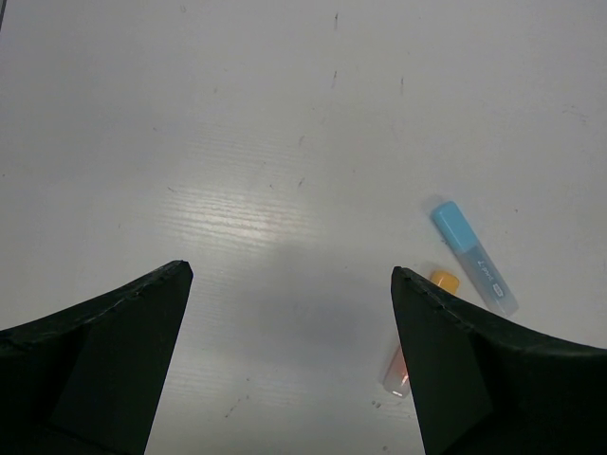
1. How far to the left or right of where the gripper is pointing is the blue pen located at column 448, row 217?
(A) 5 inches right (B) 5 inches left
(A)
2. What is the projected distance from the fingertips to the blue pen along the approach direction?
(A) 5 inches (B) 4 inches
(A)
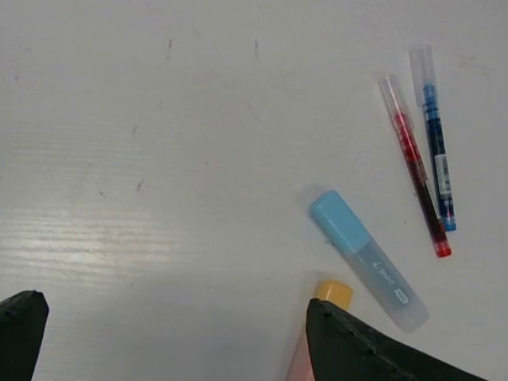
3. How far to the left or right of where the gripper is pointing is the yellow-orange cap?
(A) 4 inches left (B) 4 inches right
(B)
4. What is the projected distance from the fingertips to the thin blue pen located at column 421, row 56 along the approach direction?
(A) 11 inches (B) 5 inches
(A)
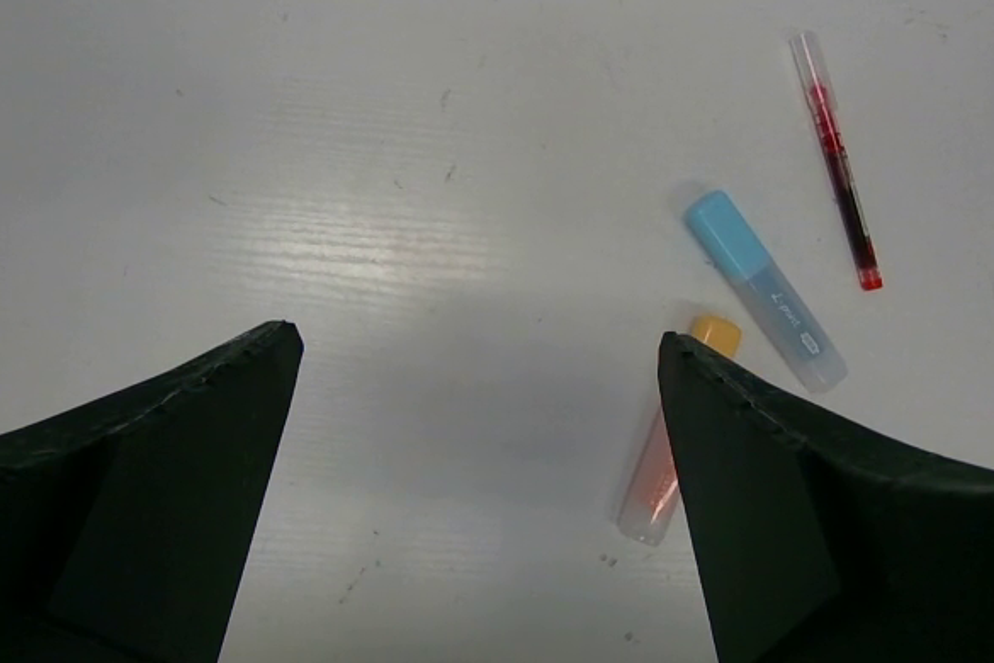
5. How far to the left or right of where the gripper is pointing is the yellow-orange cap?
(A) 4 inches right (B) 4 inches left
(A)
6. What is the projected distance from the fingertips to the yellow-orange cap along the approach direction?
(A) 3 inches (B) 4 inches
(B)
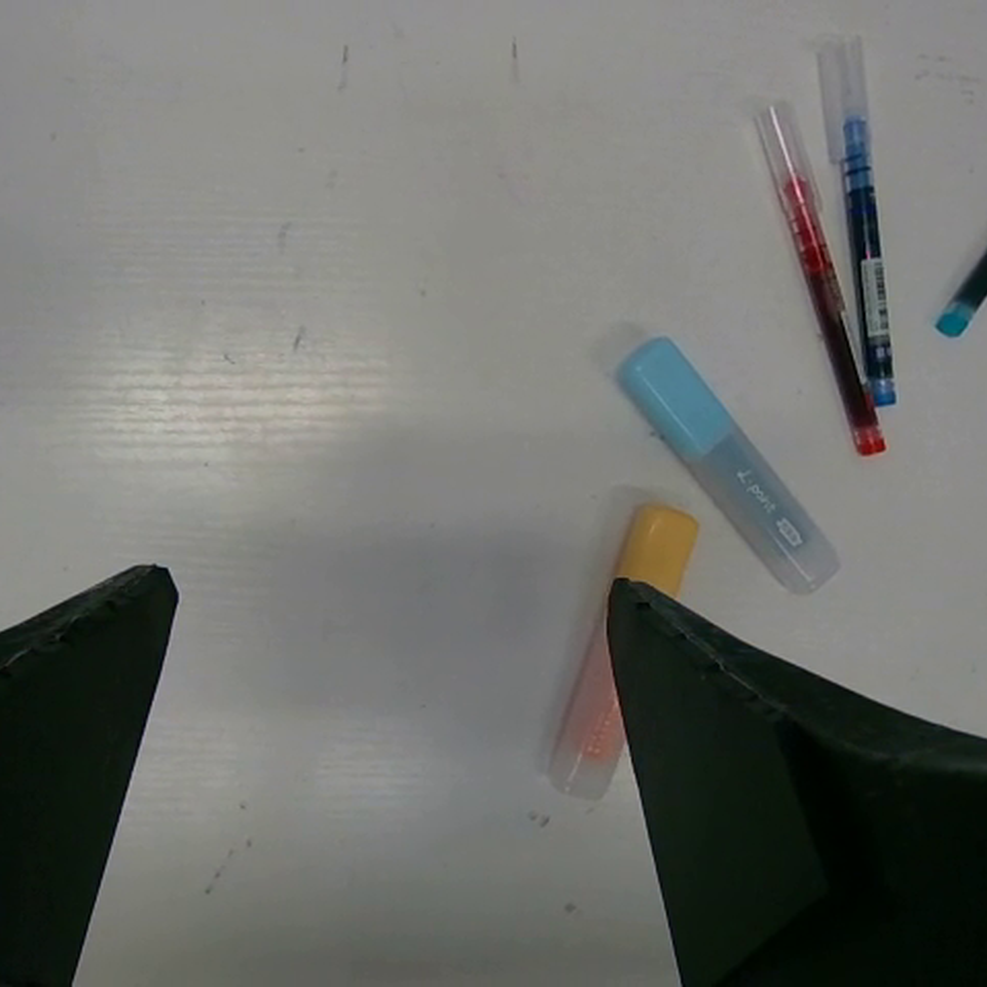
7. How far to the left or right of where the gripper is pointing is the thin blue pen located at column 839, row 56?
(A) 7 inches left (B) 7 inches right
(B)
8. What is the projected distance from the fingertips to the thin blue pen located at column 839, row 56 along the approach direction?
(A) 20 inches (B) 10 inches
(B)
